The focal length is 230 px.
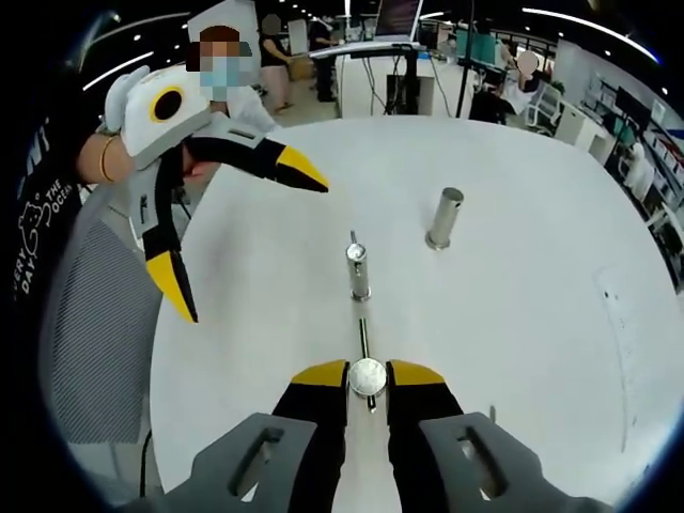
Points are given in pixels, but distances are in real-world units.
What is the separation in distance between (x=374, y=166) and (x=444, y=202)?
0.162 meters

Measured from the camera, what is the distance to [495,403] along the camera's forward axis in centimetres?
13.2

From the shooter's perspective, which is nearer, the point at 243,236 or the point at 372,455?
the point at 372,455

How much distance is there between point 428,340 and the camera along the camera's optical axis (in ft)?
0.558

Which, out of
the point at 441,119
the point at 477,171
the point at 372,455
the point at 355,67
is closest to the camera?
the point at 372,455

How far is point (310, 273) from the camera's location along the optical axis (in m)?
0.212

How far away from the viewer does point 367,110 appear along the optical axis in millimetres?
1565

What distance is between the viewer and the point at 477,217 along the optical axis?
9.51 inches

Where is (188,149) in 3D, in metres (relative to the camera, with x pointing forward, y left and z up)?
(0.135, 0.142, 0.095)

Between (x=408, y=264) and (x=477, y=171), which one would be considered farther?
(x=477, y=171)

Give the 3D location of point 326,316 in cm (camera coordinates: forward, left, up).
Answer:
(18.7, 2.5, -4.7)

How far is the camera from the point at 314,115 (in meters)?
2.295

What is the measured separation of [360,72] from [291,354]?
1.881 m

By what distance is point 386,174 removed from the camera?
0.959 ft

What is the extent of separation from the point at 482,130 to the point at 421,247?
0.395m

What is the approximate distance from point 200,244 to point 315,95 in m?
3.701

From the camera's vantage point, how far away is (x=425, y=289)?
19.6cm
